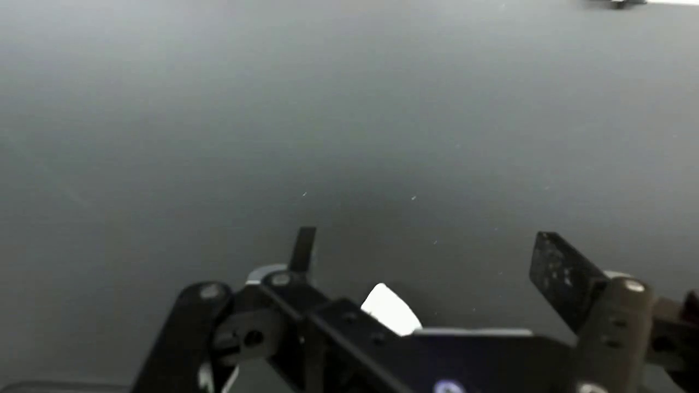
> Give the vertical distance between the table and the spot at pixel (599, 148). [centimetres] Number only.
0.0
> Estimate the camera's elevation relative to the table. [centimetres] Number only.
43.0
